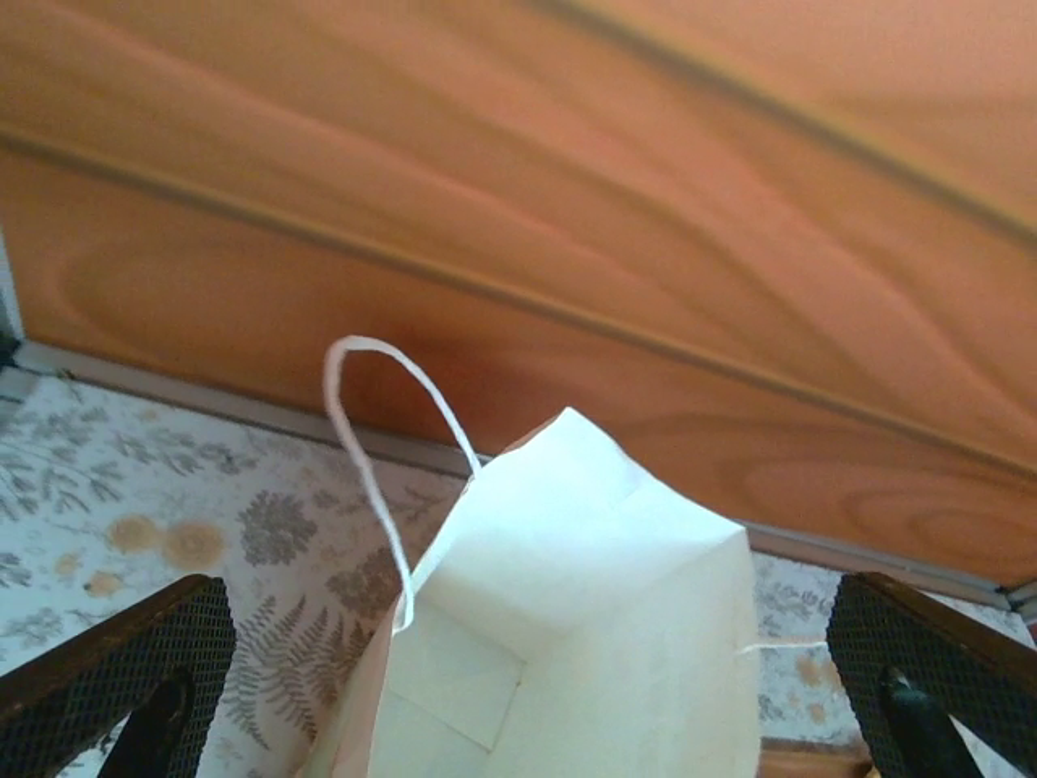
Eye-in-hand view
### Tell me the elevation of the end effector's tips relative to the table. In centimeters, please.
39.4

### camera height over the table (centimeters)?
48.0

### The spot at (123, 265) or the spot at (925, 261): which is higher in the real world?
spot at (925, 261)

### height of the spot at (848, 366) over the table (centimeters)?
23.0

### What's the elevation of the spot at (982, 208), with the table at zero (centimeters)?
38.6

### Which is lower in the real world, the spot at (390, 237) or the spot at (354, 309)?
spot at (354, 309)

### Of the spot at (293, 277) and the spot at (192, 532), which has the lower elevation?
spot at (192, 532)

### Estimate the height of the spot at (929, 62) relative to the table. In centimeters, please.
43.9

